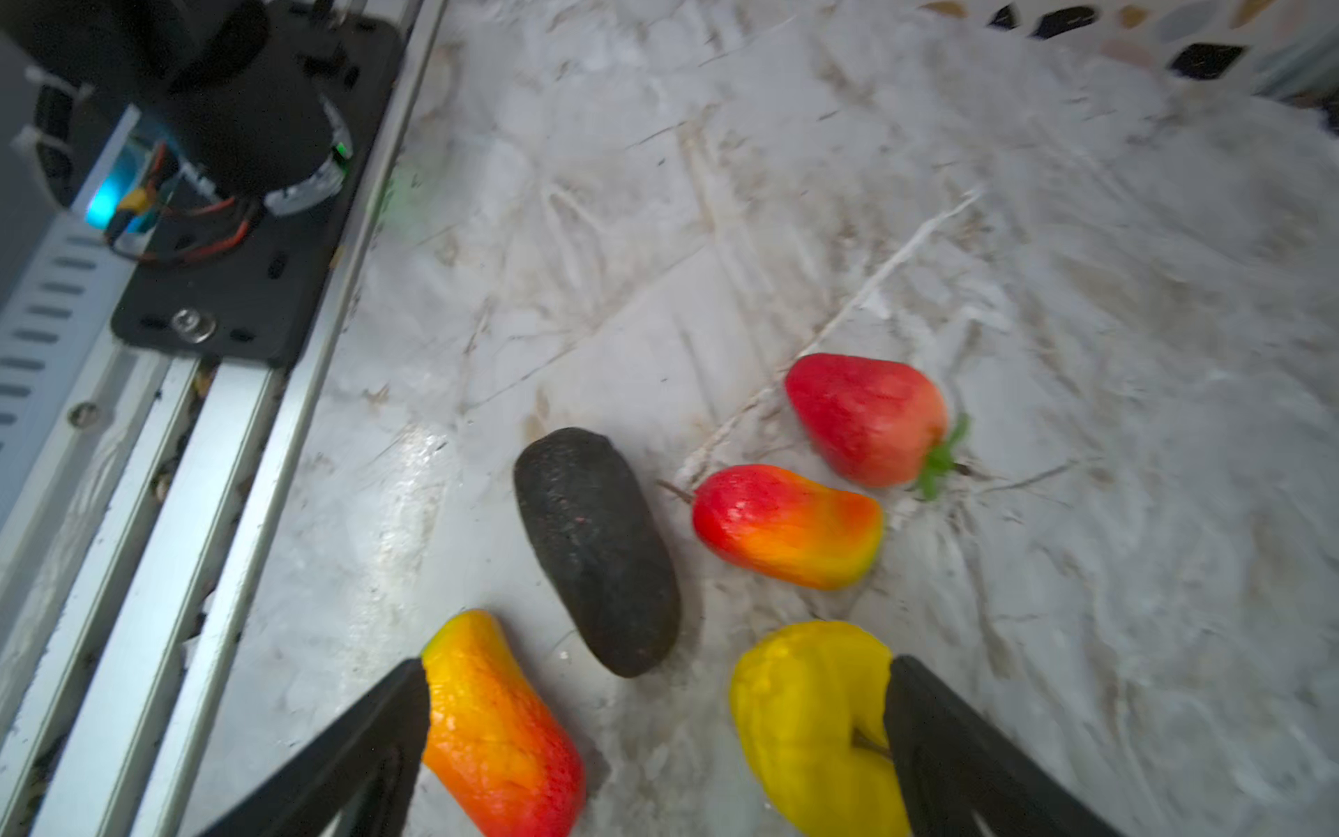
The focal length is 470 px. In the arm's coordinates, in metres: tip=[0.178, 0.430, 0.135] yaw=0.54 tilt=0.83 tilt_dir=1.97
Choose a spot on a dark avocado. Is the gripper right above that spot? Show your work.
Dark avocado: pixel (594, 545)
Going straight down, the gripper lands at: (619, 642)
Error right in the image ~ -0.011 m
Error up in the image ~ 0.030 m
Image right, in the arm's axes = (cos(yaw), sin(yaw)) = (cos(0.54), sin(0.54)) = (0.858, 0.514)
Image up, in the arm's axes = (-sin(yaw), cos(yaw)) = (-0.514, 0.858)
Move = error right * image right + error up * image up = -0.011 * (0.858, 0.514) + 0.030 * (-0.514, 0.858) = (-0.025, 0.020) m
Target = tip + move = (0.178, 0.430) + (-0.025, 0.020) = (0.153, 0.450) m
Length of the move = sqrt((-0.025)**2 + 0.020**2) = 0.032 m
Lined up (within 0.02 m)? 0.032 >= 0.02, so no
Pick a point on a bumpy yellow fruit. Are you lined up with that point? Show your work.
Bumpy yellow fruit: pixel (810, 716)
Going straight down, the gripper lands at: (619, 642)
Error right in the image ~ 0.061 m
Error up in the image ~ -0.020 m
Image right, in the arm's axes = (cos(yaw), sin(yaw)) = (cos(0.54), sin(0.54)) = (0.858, 0.514)
Image up, in the arm's axes = (-sin(yaw), cos(yaw)) = (-0.514, 0.858)
Move = error right * image right + error up * image up = 0.061 * (0.858, 0.514) + (-0.020) * (-0.514, 0.858) = (0.063, 0.014) m
Target = tip + move = (0.178, 0.430) + (0.063, 0.014) = (0.241, 0.444) m
Length of the move = sqrt(0.063**2 + 0.014**2) = 0.065 m
Lined up (within 0.02 m)? 0.065 >= 0.02, so no
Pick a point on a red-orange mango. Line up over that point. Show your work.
Red-orange mango: pixel (786, 524)
Going straight down, the gripper lands at: (619, 642)
Error right in the image ~ 0.066 m
Error up in the image ~ 0.040 m
Image right, in the arm's axes = (cos(yaw), sin(yaw)) = (cos(0.54), sin(0.54)) = (0.858, 0.514)
Image up, in the arm's axes = (-sin(yaw), cos(yaw)) = (-0.514, 0.858)
Move = error right * image right + error up * image up = 0.066 * (0.858, 0.514) + 0.040 * (-0.514, 0.858) = (0.036, 0.068) m
Target = tip + move = (0.178, 0.430) + (0.036, 0.068) = (0.214, 0.498) m
Length of the move = sqrt(0.036**2 + 0.068**2) = 0.077 m
Lined up before moving (within 0.02 m)? 0.077 >= 0.02, so no
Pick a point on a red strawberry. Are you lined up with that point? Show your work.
Red strawberry: pixel (866, 420)
Going straight down, the gripper lands at: (619, 642)
Error right in the image ~ 0.104 m
Error up in the image ~ 0.081 m
Image right, in the arm's axes = (cos(yaw), sin(yaw)) = (cos(0.54), sin(0.54)) = (0.858, 0.514)
Image up, in the arm's axes = (-sin(yaw), cos(yaw)) = (-0.514, 0.858)
Move = error right * image right + error up * image up = 0.104 * (0.858, 0.514) + 0.081 * (-0.514, 0.858) = (0.048, 0.123) m
Target = tip + move = (0.178, 0.430) + (0.048, 0.123) = (0.226, 0.553) m
Length of the move = sqrt(0.048**2 + 0.123**2) = 0.132 m
Lined up (within 0.02 m)? 0.132 >= 0.02, so no
